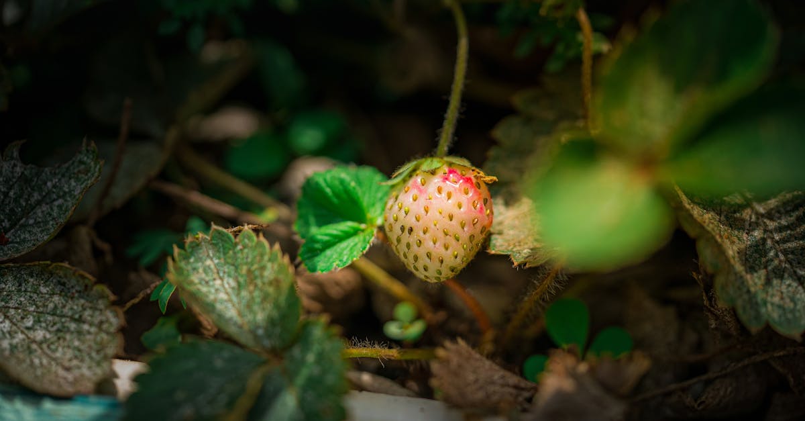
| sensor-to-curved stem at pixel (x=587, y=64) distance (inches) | 8 |
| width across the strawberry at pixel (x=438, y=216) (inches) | 1 |
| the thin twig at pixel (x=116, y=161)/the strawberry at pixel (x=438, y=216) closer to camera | strawberry |
